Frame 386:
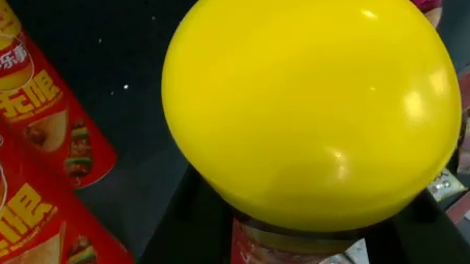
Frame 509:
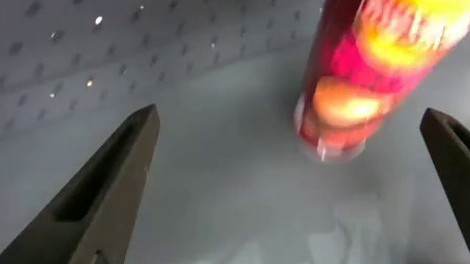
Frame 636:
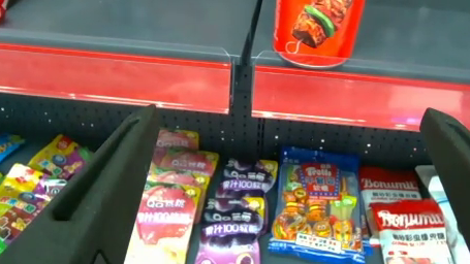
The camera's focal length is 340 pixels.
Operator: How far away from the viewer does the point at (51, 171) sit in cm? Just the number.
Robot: 68
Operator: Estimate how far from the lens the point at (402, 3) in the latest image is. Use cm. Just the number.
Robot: 36
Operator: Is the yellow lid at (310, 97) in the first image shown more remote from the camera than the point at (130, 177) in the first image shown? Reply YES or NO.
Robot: NO
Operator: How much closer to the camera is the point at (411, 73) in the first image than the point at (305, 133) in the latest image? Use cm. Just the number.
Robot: 62
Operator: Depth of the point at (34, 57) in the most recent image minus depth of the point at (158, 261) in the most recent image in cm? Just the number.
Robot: -27
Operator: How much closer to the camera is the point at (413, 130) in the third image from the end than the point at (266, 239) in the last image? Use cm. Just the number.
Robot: 51
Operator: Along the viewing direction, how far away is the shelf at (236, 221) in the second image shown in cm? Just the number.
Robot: 26
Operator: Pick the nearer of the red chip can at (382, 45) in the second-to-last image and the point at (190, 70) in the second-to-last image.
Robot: red chip can at (382, 45) in the second-to-last image
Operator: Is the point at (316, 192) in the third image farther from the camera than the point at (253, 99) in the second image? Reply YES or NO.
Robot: YES
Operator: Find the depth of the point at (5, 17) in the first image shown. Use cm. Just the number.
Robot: 29
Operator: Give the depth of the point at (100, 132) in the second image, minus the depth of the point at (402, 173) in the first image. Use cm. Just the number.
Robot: 23
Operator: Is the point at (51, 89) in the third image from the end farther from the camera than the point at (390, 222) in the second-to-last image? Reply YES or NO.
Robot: YES
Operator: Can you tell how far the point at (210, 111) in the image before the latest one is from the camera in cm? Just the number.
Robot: 30
